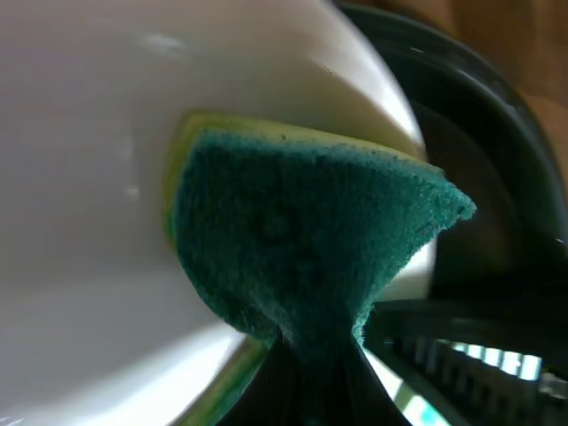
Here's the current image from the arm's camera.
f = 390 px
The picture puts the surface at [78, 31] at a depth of 83 mm.
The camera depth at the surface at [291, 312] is 80 mm.
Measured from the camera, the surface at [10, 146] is 83 mm away.
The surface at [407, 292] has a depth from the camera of 136 mm.
